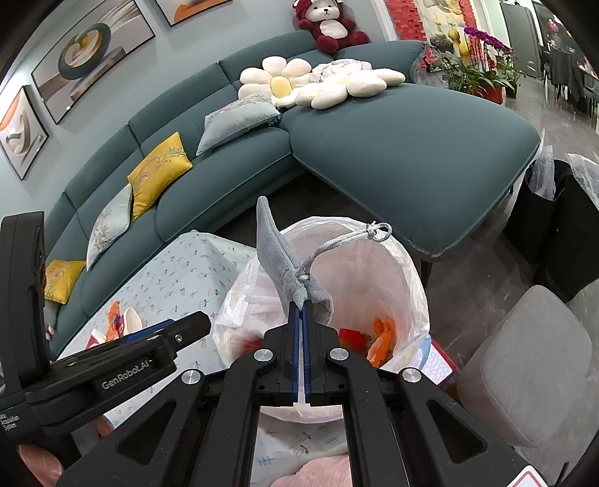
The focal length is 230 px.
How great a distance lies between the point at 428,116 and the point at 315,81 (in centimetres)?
90.5

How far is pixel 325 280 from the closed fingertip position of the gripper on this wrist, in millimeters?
272

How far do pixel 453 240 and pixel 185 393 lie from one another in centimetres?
49.1

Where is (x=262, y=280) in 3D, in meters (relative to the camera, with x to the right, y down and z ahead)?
(-0.055, 0.040, 0.325)

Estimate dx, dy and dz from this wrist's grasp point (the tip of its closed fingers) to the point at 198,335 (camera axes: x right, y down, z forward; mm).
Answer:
(-72, 21, 14)

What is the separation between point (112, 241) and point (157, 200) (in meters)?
0.32

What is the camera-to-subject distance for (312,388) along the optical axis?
0.221 ft

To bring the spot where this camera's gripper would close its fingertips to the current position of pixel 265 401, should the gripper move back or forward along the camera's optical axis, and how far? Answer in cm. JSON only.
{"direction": "back", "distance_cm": 6.1}

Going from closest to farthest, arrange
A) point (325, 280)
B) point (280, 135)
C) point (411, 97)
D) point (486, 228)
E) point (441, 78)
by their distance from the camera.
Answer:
point (325, 280)
point (411, 97)
point (486, 228)
point (280, 135)
point (441, 78)

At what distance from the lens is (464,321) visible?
54.2 cm

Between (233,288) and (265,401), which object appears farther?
(233,288)

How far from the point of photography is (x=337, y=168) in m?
0.63

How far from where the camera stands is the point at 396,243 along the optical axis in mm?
265

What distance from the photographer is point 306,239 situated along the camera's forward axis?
34.4cm

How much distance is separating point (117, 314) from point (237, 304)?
1.132 feet

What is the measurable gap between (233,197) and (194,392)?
36.94 inches

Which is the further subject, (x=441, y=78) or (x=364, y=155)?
(x=441, y=78)

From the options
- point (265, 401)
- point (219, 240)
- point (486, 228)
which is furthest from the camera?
point (486, 228)

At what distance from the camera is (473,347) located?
0.48 metres

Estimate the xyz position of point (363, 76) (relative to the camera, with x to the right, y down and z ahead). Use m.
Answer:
(0.248, -0.694, 0.703)

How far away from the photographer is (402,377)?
2.55 inches

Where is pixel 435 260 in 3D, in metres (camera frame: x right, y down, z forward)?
(0.282, 0.018, 0.429)

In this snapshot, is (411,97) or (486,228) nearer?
(411,97)

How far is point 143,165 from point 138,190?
187 millimetres

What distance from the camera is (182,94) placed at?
3.536 feet

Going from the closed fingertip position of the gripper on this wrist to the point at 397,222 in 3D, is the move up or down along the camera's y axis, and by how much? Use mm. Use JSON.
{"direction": "up", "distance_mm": 101}

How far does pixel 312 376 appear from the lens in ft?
0.24
